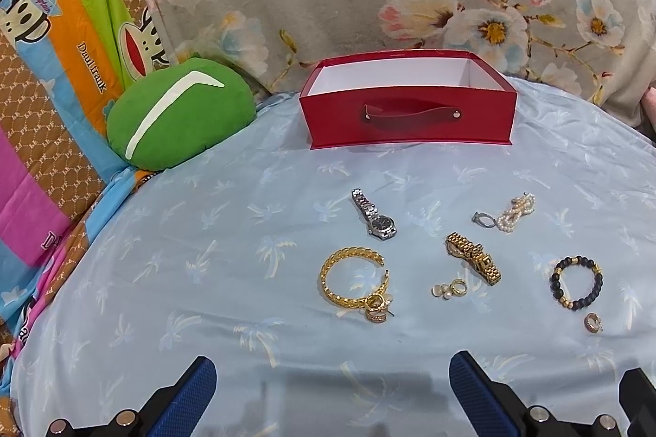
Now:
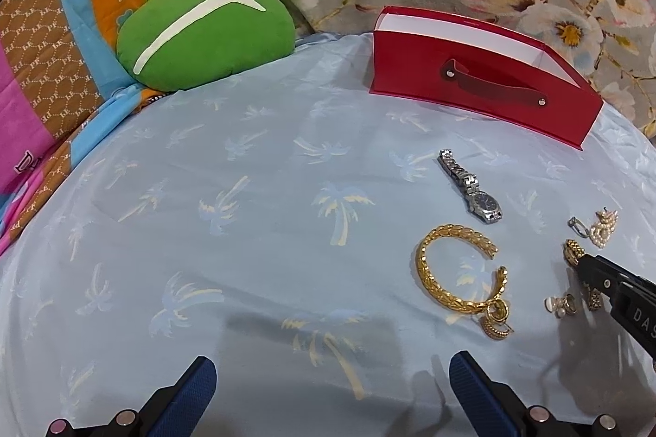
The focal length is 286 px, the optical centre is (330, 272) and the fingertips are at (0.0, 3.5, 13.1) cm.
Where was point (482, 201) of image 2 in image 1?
[379, 223]
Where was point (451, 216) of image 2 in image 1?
[353, 241]
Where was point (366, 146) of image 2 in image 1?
[295, 203]
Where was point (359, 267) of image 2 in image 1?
[282, 289]
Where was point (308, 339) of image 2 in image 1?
[248, 336]
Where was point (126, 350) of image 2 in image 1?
[144, 362]
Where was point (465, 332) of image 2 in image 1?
[352, 321]
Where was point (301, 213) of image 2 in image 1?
[248, 261]
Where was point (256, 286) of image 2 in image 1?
[220, 310]
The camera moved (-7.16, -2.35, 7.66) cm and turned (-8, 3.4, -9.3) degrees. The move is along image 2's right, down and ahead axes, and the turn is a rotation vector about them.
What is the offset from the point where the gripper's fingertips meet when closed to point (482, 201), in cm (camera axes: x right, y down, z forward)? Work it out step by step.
In image 1: (379, 223)
Lens distortion: too large to triangulate
Estimated depth ≈ 18.4 cm
Right of the camera ≈ 11.2 cm
Down from the camera ≈ -5.2 cm
Offset = (right, down, depth) - fingertips = (11.2, -5.2, 18.4) - (0.0, 3.5, 13.1) = (11.2, -8.7, 5.3) cm
If I closed now, would that point be between the fingertips? no
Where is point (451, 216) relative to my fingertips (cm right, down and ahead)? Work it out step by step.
In image 1: (353, 241)
Lens distortion: too large to triangulate
Estimated depth ≈ 18.4 cm
Right of the camera ≈ 8.5 cm
Down from the camera ≈ -3.9 cm
Offset = (right, down, depth) - fingertips = (8.5, -3.9, 18.4) - (0.0, 3.5, 13.1) = (8.5, -7.4, 5.3) cm
If I closed now, would that point be between the fingertips? no
